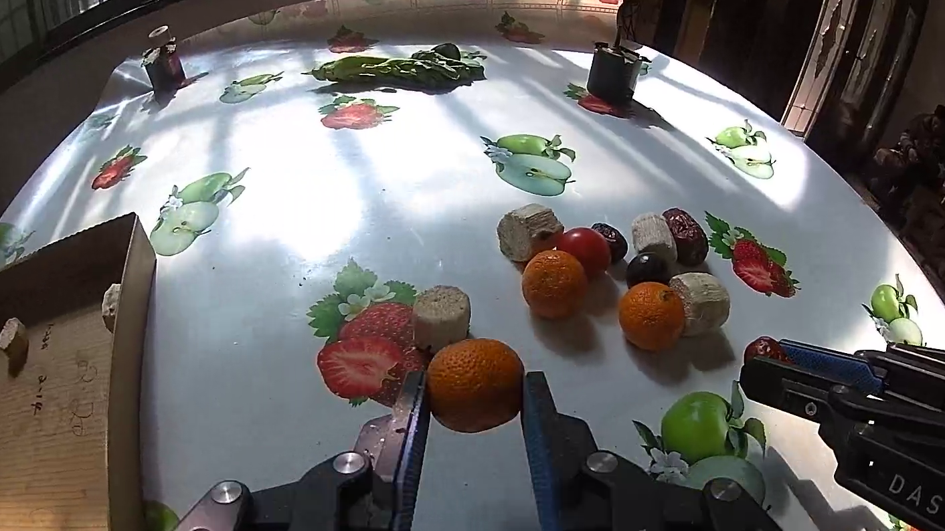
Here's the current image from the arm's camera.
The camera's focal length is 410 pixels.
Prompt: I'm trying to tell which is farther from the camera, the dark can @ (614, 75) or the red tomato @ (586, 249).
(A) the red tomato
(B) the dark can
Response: B

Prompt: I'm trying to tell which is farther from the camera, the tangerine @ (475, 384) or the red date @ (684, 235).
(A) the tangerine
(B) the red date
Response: B

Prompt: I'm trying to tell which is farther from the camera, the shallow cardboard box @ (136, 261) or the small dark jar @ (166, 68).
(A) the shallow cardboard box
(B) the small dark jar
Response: B

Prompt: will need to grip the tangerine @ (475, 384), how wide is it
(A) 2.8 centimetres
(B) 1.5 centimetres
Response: A

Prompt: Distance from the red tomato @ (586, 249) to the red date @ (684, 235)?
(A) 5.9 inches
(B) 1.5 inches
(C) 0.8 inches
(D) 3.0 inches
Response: D

